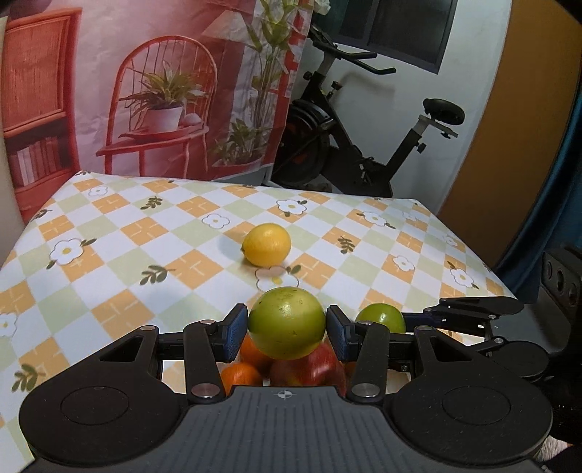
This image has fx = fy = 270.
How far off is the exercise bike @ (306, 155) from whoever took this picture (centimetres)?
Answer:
143
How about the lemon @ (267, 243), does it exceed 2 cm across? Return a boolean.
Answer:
true
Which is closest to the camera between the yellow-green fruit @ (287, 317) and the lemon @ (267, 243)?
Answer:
yellow-green fruit
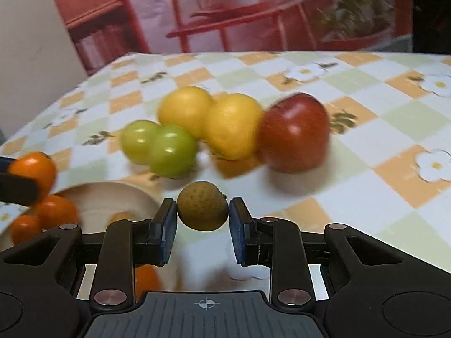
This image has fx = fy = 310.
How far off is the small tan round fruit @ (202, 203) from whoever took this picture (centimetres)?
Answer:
15
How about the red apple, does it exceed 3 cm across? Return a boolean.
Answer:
true
